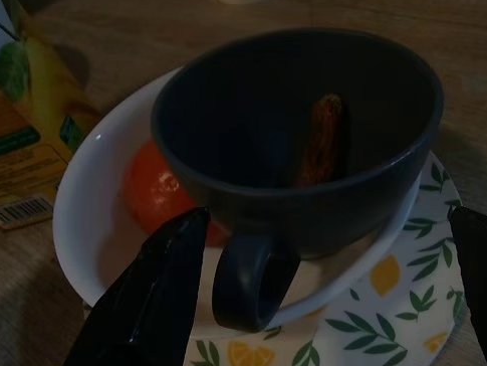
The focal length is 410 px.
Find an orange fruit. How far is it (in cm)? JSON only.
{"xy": [248, 361], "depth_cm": 16.2}
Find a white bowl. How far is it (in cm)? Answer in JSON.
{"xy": [98, 238], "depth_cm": 16.8}
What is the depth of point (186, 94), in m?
0.157
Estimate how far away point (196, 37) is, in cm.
34.1
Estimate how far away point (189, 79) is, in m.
0.159
